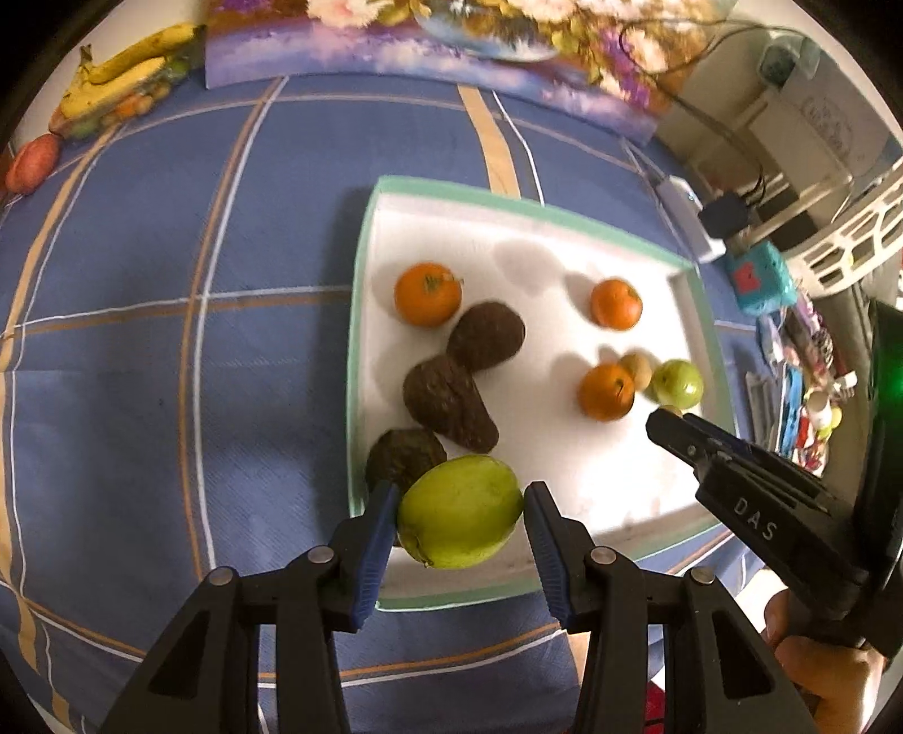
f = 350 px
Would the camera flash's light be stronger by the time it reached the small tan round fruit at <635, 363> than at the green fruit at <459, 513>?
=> No
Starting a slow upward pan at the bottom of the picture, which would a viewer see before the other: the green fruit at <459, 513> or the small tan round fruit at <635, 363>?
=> The green fruit
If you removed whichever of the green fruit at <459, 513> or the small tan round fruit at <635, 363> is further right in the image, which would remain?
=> The green fruit
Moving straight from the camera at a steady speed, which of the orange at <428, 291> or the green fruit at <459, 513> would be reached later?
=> The orange
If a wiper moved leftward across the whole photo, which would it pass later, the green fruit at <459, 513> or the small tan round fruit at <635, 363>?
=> The green fruit
